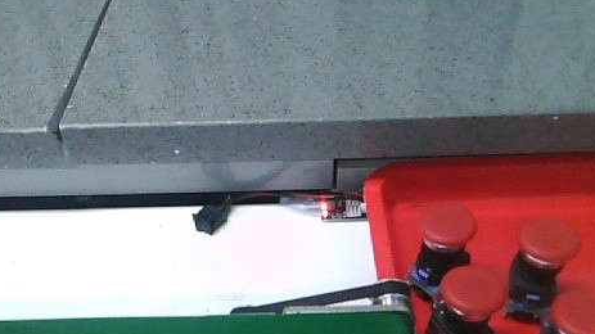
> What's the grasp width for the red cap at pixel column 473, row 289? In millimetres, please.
Approximately 35 mm.
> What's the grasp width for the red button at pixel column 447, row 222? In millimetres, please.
Approximately 37 mm.
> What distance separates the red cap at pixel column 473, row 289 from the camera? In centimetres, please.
Approximately 38.3 cm.
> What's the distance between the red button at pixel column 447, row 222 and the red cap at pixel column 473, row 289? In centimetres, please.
Approximately 5.6 cm.
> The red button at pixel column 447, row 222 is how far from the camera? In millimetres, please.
Approximately 421 mm.
